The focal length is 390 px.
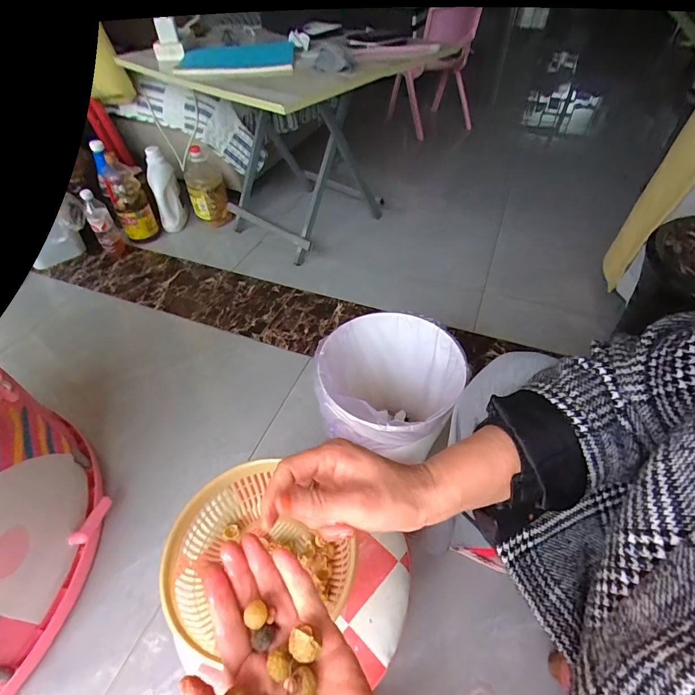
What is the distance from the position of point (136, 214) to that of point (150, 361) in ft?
1.953

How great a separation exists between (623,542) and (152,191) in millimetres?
1512

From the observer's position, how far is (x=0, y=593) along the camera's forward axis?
530mm

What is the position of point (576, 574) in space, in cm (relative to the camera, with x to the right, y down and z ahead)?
(21.1, 21.0, 36.1)

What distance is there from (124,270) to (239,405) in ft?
2.198

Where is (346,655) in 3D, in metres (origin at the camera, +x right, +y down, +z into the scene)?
(-0.001, 0.197, 0.250)

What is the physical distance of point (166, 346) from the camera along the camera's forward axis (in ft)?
3.476

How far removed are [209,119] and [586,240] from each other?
1316mm

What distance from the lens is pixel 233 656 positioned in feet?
0.829

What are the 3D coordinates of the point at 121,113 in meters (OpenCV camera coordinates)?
(-0.773, -0.800, 1.336)

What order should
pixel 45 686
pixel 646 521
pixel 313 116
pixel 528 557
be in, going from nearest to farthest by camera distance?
pixel 646 521 < pixel 528 557 < pixel 45 686 < pixel 313 116

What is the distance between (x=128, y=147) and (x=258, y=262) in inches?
27.23

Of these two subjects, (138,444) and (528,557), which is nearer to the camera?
(528,557)

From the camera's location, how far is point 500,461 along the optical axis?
0.310 m

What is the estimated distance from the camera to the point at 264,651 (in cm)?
25.7

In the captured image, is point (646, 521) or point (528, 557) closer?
point (646, 521)

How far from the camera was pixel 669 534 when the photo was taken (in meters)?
0.213

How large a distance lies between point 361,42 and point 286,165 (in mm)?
566

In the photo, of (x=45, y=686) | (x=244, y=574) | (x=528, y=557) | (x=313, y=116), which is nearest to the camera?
(x=244, y=574)

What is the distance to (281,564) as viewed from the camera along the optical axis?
0.912 ft

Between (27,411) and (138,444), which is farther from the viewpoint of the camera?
(138,444)

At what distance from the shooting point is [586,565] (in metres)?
0.366

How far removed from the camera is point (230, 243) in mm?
1342
